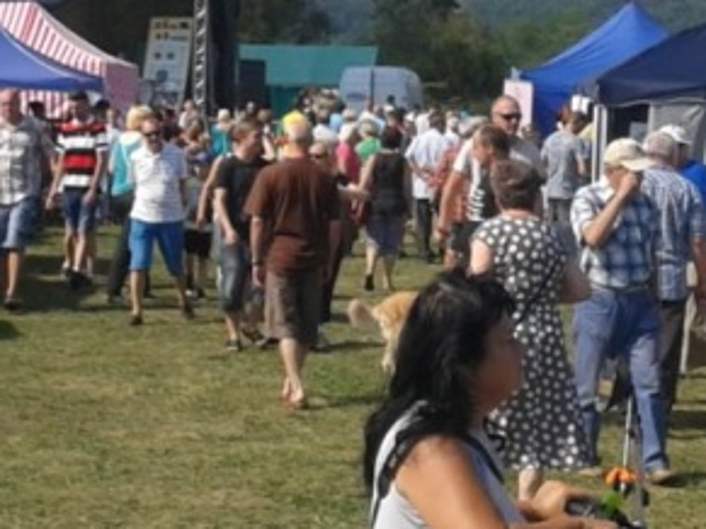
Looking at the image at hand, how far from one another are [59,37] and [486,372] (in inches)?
1037

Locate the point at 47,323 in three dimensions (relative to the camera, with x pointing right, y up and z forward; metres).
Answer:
(-2.41, -0.47, 17.21)

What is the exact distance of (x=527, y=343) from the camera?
27.8 feet

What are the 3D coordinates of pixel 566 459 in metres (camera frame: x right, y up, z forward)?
(0.77, -0.71, 8.19)

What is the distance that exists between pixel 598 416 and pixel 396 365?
23.1 ft

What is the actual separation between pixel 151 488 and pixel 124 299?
901cm

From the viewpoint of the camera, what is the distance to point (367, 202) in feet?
65.7

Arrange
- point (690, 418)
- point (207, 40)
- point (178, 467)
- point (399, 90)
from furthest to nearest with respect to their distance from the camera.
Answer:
point (399, 90)
point (207, 40)
point (690, 418)
point (178, 467)

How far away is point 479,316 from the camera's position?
3801mm

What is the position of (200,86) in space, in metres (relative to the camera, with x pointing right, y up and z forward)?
(-2.32, 2.72, 33.35)

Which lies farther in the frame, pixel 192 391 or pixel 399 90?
pixel 399 90

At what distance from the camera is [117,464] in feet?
36.2

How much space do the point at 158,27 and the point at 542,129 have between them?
6.64 metres

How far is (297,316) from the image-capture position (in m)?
13.3

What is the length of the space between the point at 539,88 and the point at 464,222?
7756 mm

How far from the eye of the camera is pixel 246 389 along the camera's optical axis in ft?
45.5

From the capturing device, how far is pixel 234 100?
3733 cm

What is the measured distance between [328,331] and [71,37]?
44.9 ft

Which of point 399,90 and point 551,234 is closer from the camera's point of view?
point 551,234

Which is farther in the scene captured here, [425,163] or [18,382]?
[425,163]

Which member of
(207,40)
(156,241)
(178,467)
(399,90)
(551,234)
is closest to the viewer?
(551,234)

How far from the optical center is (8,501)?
9.93m

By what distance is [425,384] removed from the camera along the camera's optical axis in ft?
12.5
